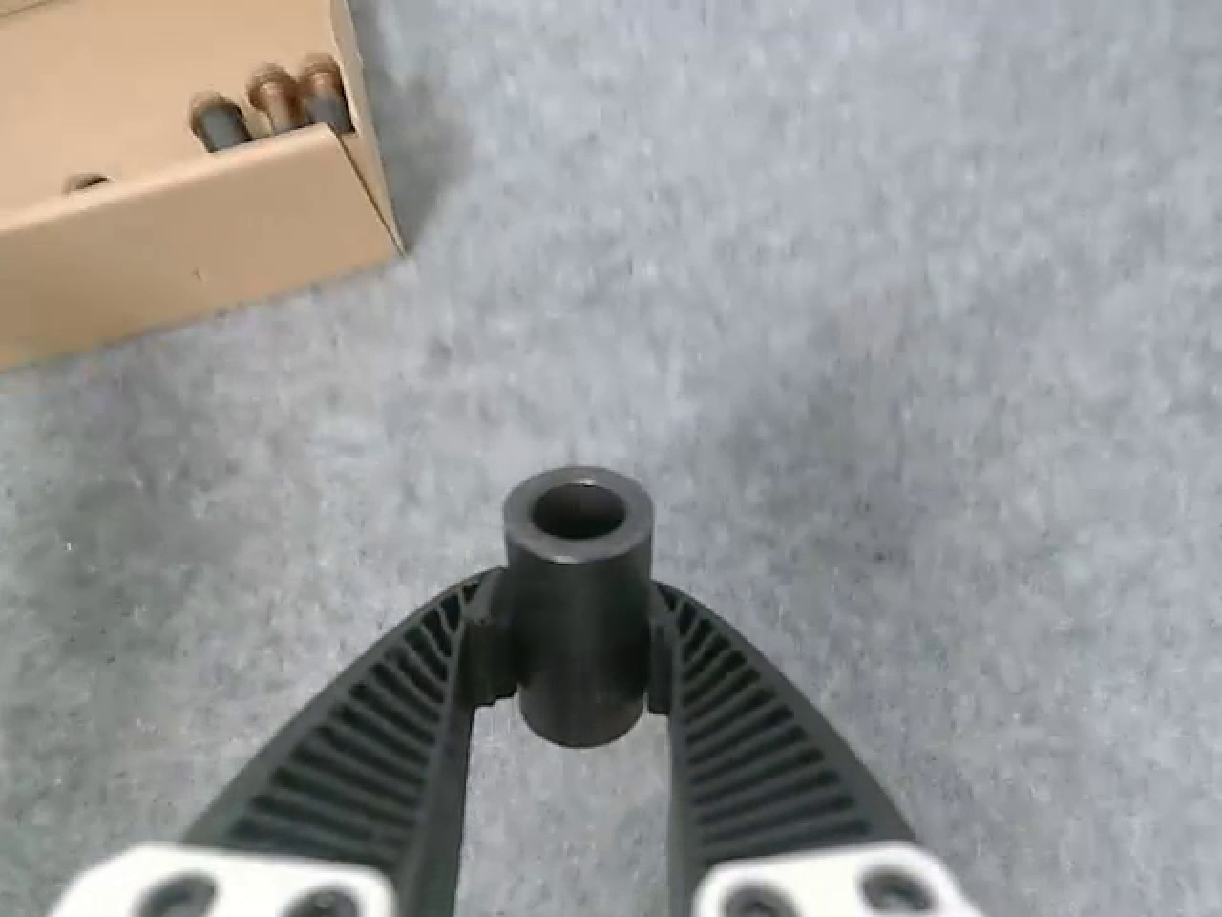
1. Figure out the length of the sleeve. In centimetres, please.
Approx. 4.2 cm
2. Depth to the sleeve, please. In centimetres, please.
Approx. 11.3 cm
3. Set the gripper width for the sleeve: how wide is it? In centimetres, please.
Approx. 2.3 cm
